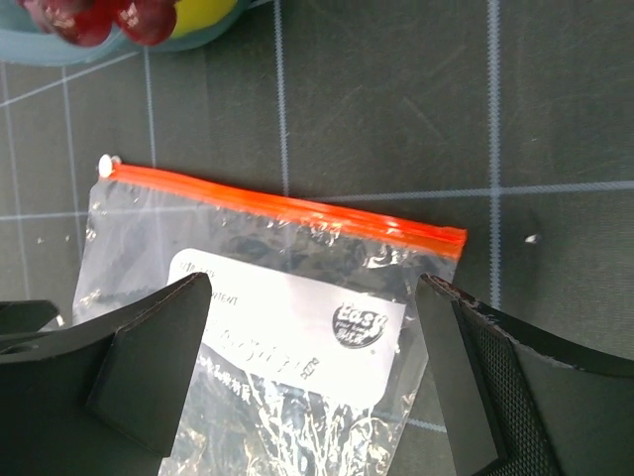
The depth of point column 237, row 297 is 22.3 cm.
In terms of distance to the camera, between point column 277, row 61 and point column 148, row 302 the larger belongs to point column 277, row 61.
By my estimate, point column 411, row 54 is 16.9 cm from the camera.
The depth of point column 30, row 347 is 7.4 cm.
